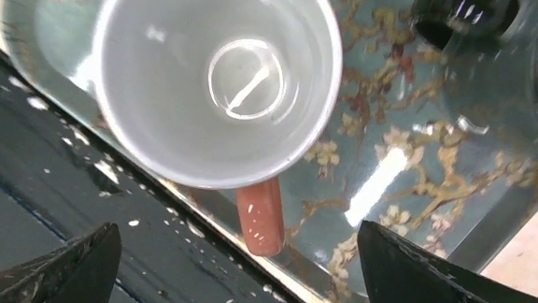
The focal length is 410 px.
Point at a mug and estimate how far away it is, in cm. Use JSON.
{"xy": [218, 50], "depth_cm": 22.6}
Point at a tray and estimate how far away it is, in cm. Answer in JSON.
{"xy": [457, 196], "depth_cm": 23.0}
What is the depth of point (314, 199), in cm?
23.8
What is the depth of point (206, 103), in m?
0.225
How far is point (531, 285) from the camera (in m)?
0.237
